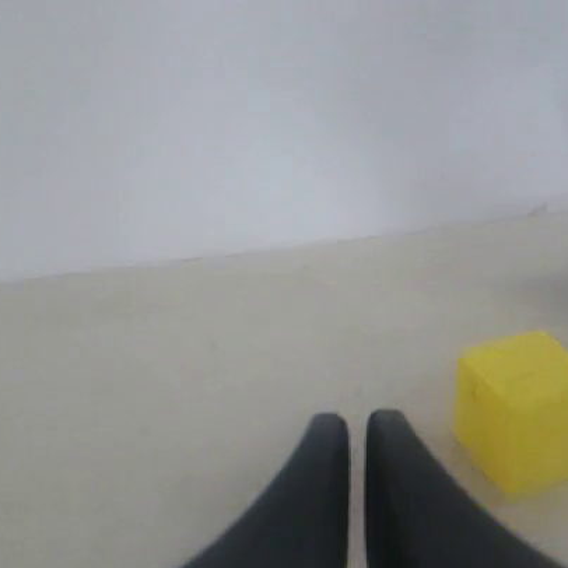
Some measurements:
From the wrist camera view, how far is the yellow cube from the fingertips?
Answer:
26.7 centimeters
